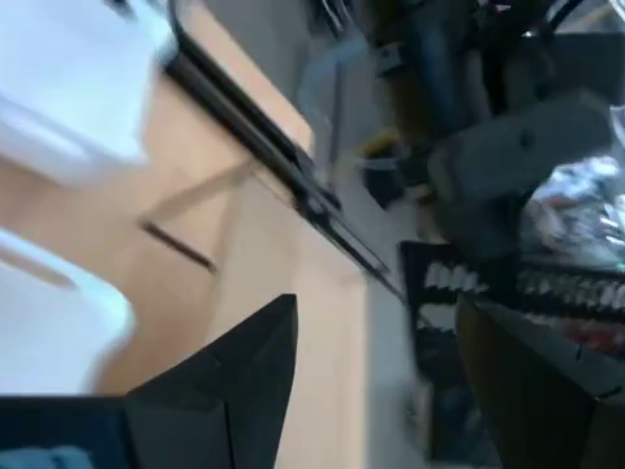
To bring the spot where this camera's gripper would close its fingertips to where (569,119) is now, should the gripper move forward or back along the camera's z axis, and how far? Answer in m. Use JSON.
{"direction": "forward", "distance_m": 0.026}

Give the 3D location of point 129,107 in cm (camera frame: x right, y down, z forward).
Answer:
(-17.5, -12.2, 41.5)

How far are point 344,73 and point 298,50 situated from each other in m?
0.508

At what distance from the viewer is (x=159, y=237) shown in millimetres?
454

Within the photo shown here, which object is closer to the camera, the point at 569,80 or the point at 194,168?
the point at 569,80

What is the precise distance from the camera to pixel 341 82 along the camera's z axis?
324.9cm

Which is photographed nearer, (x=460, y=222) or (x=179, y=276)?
(x=460, y=222)

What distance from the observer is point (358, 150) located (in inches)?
123.25

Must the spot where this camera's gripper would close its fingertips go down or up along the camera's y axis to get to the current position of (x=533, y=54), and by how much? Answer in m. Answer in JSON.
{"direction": "up", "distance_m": 0.106}

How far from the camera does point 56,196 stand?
0.379 meters

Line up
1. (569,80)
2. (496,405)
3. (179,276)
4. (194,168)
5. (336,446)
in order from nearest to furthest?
(496,405)
(569,80)
(336,446)
(179,276)
(194,168)

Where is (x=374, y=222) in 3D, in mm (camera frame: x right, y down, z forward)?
(443, -88, 2990)

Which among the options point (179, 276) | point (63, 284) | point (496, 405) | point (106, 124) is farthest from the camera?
point (179, 276)

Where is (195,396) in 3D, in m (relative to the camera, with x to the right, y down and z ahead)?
(-0.016, 0.022, 0.057)

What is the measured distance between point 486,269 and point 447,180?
0.091 metres

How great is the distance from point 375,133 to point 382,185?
1.790ft

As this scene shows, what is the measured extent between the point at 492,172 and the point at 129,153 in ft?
1.007

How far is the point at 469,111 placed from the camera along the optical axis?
0.193m

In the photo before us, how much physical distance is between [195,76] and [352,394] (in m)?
0.437

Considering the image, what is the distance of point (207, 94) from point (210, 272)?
0.245 meters

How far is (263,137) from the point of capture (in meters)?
0.648

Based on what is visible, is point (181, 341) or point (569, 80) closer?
point (569, 80)

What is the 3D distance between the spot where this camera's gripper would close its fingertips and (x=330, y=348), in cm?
28.5

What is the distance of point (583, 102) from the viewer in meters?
0.132

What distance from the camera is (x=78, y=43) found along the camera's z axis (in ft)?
1.413

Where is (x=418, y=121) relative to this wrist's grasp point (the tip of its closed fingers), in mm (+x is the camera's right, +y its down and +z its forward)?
(35, -74, 92)

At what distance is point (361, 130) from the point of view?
3.260m
